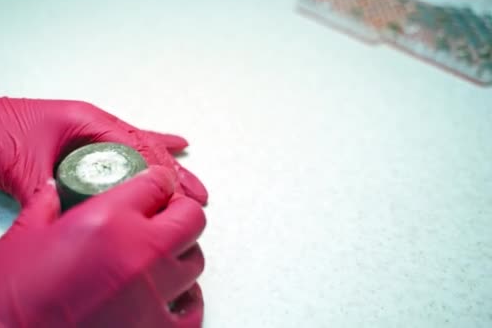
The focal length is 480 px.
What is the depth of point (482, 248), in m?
0.320
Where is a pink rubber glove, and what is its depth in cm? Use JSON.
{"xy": [20, 135], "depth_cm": 28.2}
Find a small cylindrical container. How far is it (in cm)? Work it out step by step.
Pixel: (95, 171)
Edges: (57, 187), (139, 153)
Size in pixels = √((139 − 57)² + (187 − 153)²) = 89 px
Actual size ≈ 4.4 cm
Distance = focal length × actual size / size in pixels = 480 × 4.4 / 89 = 23.7 cm
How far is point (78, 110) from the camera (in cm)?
29.0
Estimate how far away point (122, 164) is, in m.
0.245
